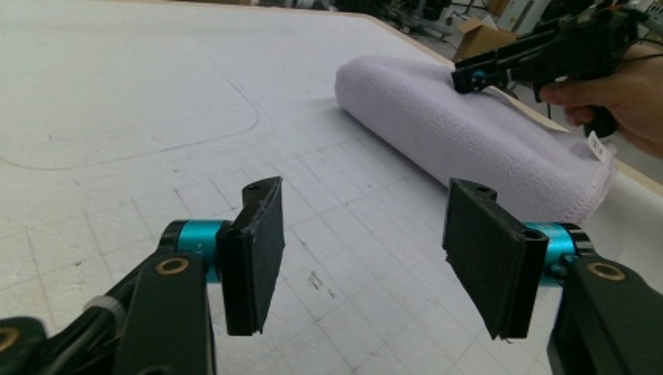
How far is the point at [221, 71] from me, looking through this camera?
(A) 821 millimetres
(B) 278 millimetres
(C) 399 millimetres
(D) 572 millimetres
Answer: B
Estimate how far the point at [63, 192] lies from the point at [221, 71] in the physical scene.
(A) 75 millimetres
(B) 16 millimetres
(C) 162 millimetres
(D) 34 millimetres
Answer: C
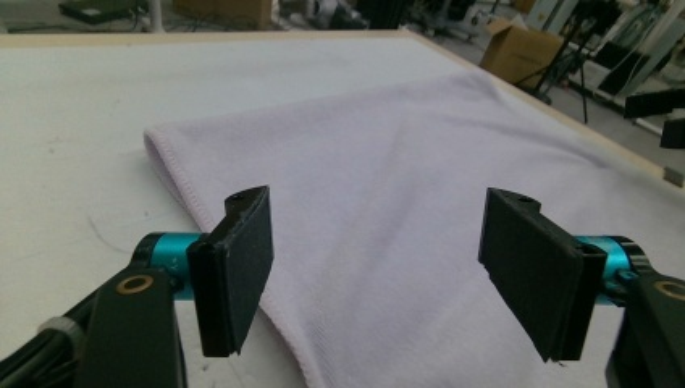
How far is the point at [449, 37] from me, looking through this camera?
(A) 1427 millimetres
(B) 3113 millimetres
(C) 654 millimetres
Answer: B
Estimate how far the point at [535, 249] lies from the point at [638, 159] in the physical scene.
(A) 1043 millimetres
(B) 502 millimetres
(C) 241 millimetres
(D) 2171 millimetres
Answer: B
